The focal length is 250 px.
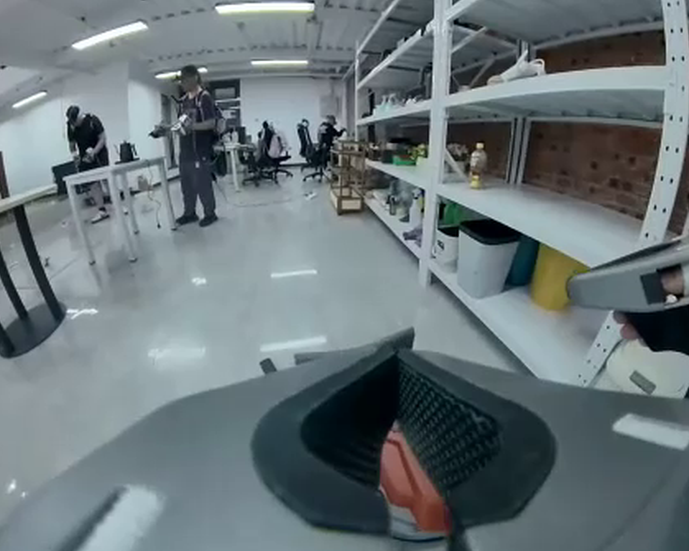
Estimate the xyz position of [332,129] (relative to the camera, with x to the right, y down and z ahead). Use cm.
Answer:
(-28.7, -266.9, 410.1)

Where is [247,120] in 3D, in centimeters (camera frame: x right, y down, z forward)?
(-268.1, -389.0, 563.1)

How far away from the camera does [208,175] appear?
2.416 meters

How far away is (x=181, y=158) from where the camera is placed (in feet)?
7.457

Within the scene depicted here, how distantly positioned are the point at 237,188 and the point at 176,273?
2858 millimetres

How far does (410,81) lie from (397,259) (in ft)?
5.953

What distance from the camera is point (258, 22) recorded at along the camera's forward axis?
9.013ft

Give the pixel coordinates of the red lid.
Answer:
(408, 481)

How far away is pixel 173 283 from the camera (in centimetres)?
154.9

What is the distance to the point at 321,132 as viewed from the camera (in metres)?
4.142

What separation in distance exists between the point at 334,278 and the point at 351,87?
5659 mm

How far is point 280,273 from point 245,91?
6.287 meters

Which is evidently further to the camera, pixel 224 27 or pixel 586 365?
pixel 224 27

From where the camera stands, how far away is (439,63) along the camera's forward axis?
81.0 cm

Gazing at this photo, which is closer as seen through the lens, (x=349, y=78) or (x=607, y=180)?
(x=607, y=180)

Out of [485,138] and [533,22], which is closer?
[533,22]

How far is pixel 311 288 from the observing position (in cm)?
146.4

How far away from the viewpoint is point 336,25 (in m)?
2.927
